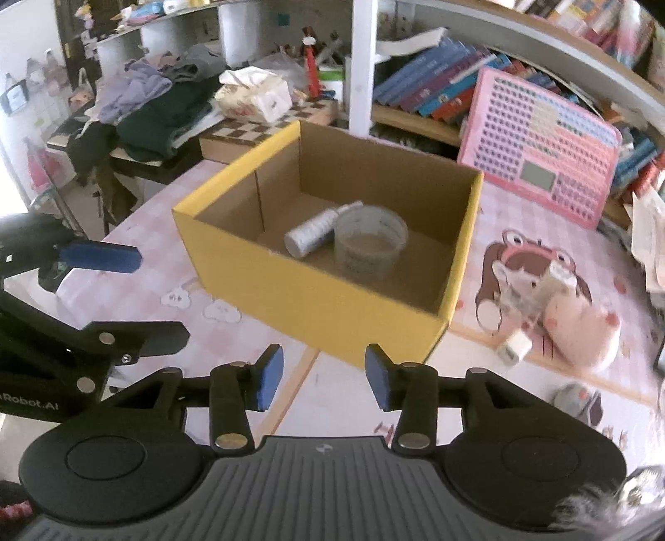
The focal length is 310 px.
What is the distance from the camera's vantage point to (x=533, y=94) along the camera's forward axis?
15.44 inches

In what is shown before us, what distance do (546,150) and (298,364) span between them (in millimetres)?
552

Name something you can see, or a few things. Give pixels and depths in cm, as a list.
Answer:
- white charger plug (513, 350): 26.3 cm
- pink plush toy (578, 333): 24.3 cm

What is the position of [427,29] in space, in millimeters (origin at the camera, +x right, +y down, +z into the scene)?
(263, -622, 563)

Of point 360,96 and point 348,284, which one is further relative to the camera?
point 360,96

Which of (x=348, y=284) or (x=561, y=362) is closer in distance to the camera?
(x=348, y=284)

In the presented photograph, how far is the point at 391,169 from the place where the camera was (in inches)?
13.76

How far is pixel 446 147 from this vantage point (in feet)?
1.934

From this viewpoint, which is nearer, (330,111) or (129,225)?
(129,225)

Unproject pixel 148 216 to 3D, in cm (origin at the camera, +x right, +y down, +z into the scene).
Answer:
(-27.5, -9.5, 42.8)

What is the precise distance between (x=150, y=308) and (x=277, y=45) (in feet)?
2.531

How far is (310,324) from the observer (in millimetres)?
261

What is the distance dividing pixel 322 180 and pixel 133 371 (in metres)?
0.338

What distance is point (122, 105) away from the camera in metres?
0.544

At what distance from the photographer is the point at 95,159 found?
21.90 inches

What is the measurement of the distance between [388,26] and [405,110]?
0.786 ft

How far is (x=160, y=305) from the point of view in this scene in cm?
32.3

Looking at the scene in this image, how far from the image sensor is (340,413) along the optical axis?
0.837 feet
